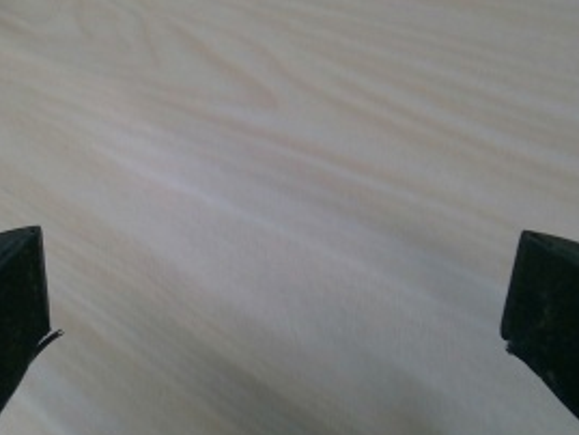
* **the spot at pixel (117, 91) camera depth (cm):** 18.5
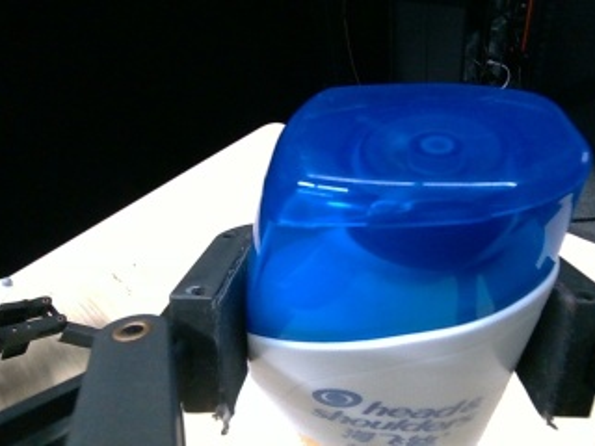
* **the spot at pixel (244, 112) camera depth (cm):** 120.4
